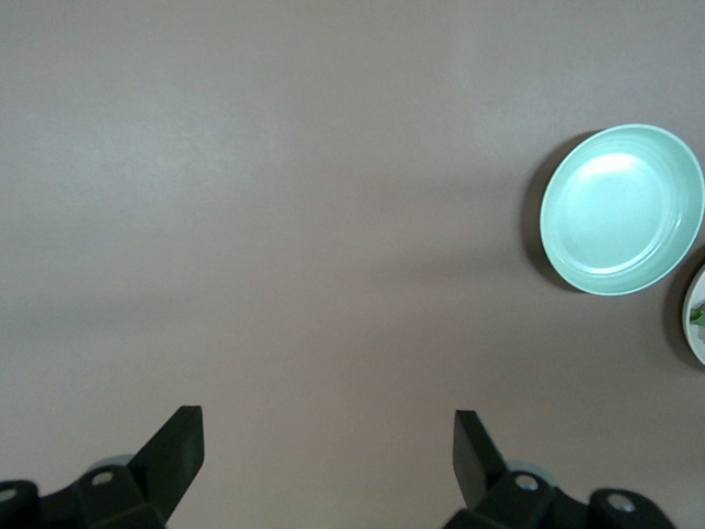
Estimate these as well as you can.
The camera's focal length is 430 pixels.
> Tell me how far into the scene pixel (337, 339) sits, measured from the camera. (Unit: millimetres) Roughly is fine. Just the number.
535
> Tell me how far into the scene pixel (166, 226) sits, measured from the camera. (Unit: millimetres) Roughly is fine. Just the number.
489
> Tell me how far into the scene pixel (362, 293) sits, measured from the camera. (Unit: millimetres) Roughly is fine. Just the number.
522
> Tell me how far into the scene pixel (144, 246) sits, measured from the camera. (Unit: millimetres) Roughly is fine. Just the number.
493
> Tell me how far into the scene pixel (431, 451) sits, measured from the camera. (Unit: millimetres) Roughly is fine. Just the number.
581
